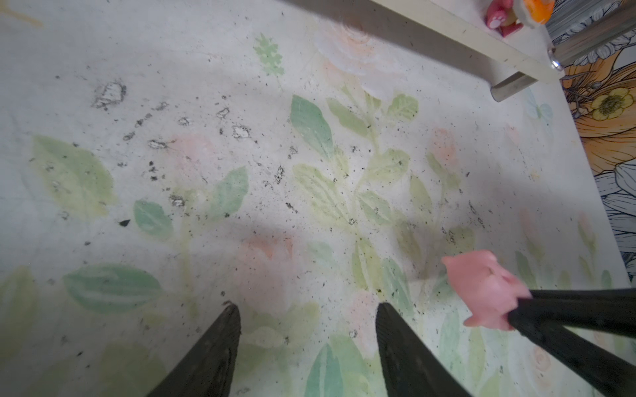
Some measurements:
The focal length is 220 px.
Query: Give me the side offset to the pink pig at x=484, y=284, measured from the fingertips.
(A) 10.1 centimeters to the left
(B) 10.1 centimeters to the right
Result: (B) 10.1 centimeters to the right
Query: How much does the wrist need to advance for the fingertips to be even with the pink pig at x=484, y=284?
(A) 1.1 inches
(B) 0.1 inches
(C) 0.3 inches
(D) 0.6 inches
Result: (A) 1.1 inches
